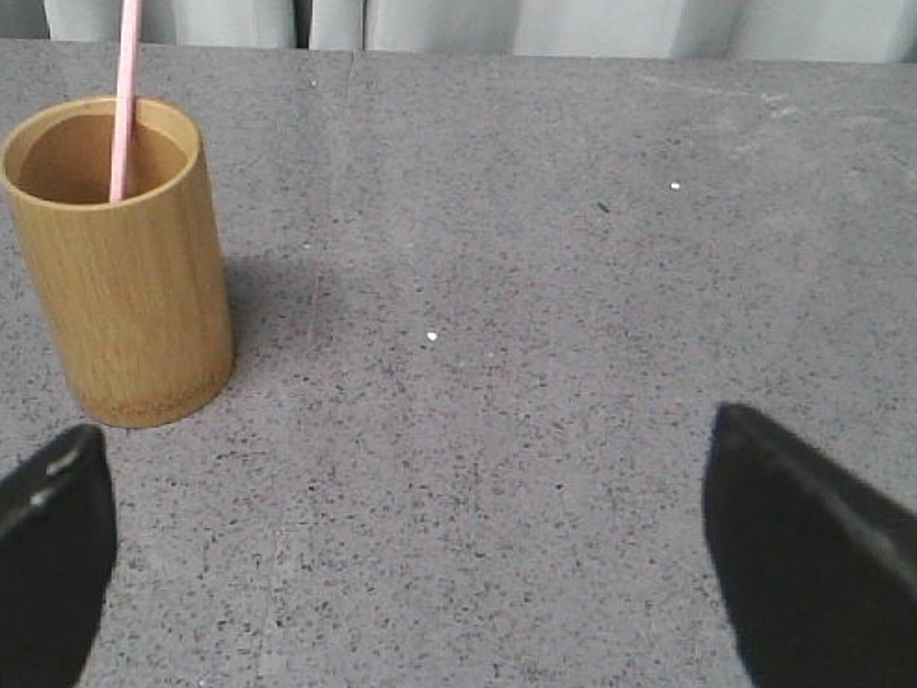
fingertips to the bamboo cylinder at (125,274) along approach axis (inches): 9.0
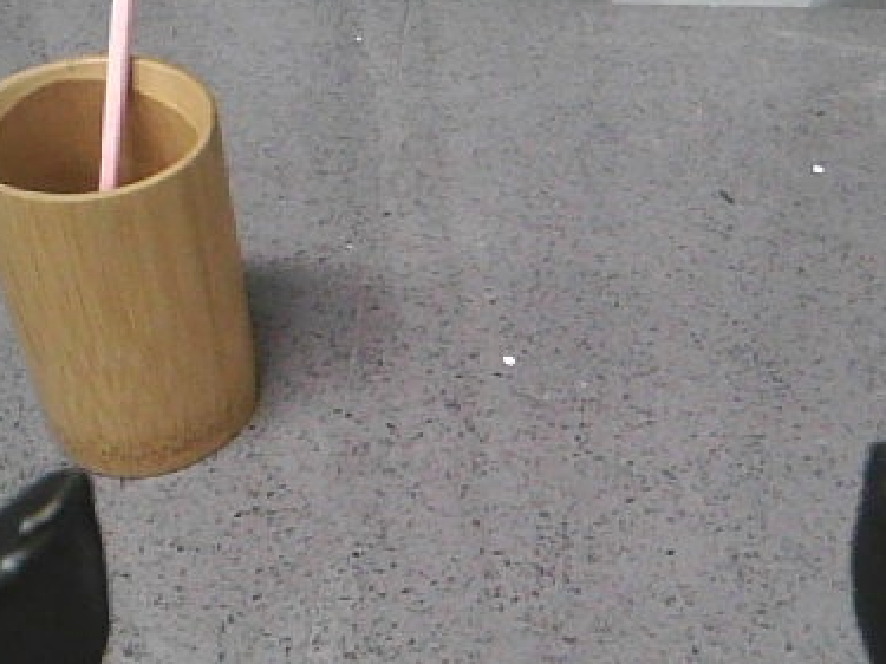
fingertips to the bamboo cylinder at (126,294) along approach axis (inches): 9.1
